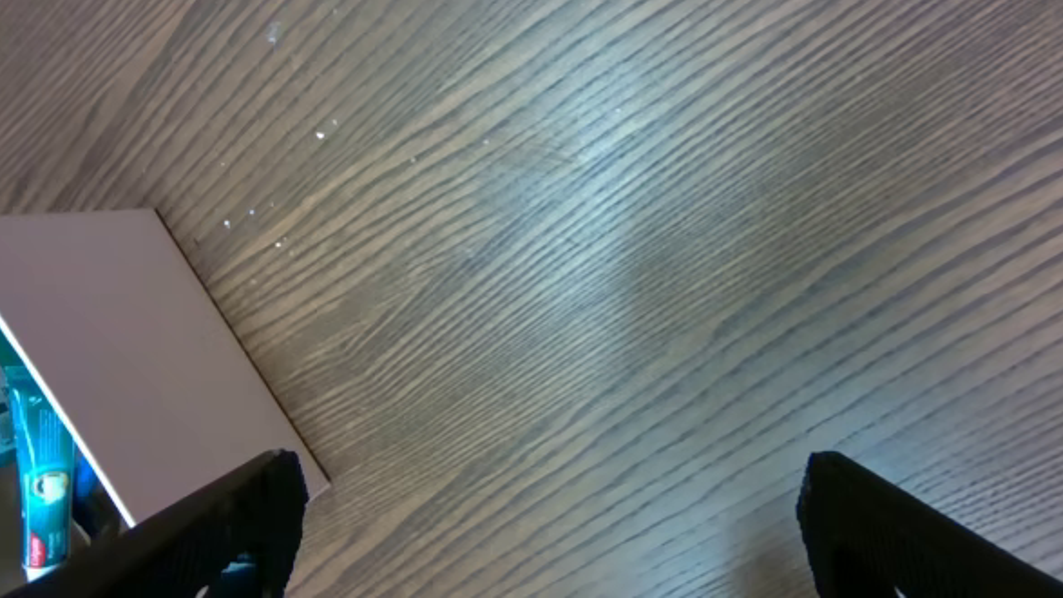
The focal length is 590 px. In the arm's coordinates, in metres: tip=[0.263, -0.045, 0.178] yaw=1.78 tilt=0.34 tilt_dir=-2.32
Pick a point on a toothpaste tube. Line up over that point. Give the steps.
Toothpaste tube: at (44, 437)
Going straight down, the gripper lands at: (624, 284)
Gap right in the picture ≈ -0.300 m
Gap up in the picture ≈ -0.088 m
Picture right, in the arm's axes = (cos(yaw), sin(yaw)) = (cos(1.78), sin(1.78)) = (-0.208, 0.978)
Picture up, in the arm's axes = (-sin(yaw), cos(yaw)) = (-0.978, -0.208)
Move = gap right * picture right + gap up * picture up = -0.300 * (-0.208, 0.978) + (-0.088) * (-0.978, -0.208) = (0.148, -0.275) m
Target = tip + move = (0.263, -0.045) + (0.148, -0.275) = (0.411, -0.320) m
Distance to move = sqrt(0.148^2 + (-0.275)^2) = 0.312 m
Lined up before the move (within 0.02 m)? 0.312 >= 0.02, so no
